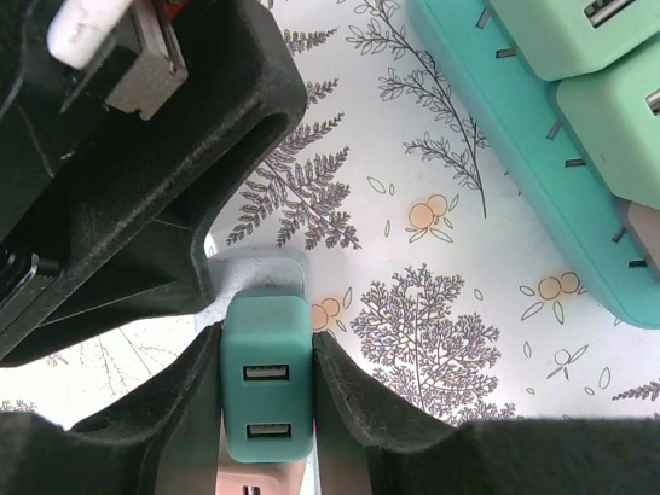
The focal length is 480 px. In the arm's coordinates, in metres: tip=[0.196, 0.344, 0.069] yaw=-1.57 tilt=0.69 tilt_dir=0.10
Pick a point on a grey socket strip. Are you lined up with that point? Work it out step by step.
Grey socket strip: pixel (255, 273)
Going straight down, the gripper lands at: (282, 301)
Offset right in the picture ≈ -0.008 m
Offset up in the picture ≈ 0.017 m
Picture right, in the arm's axes = (cos(yaw), sin(yaw)) = (cos(-1.57), sin(-1.57)) = (0.001, -1.000)
Picture up, in the arm's axes = (-sin(yaw), cos(yaw)) = (1.000, 0.001)
Move = offset right × picture right + offset up × picture up = -0.008 × (0.001, -1.000) + 0.017 × (1.000, 0.001) = (0.017, 0.008) m
New position = tip + move = (0.196, 0.344) + (0.017, 0.008) = (0.213, 0.352) m
Distance to move = √(0.017² + 0.008²) = 0.019 m
Lined up (within 0.02 m)? 0.019 < 0.02, so yes
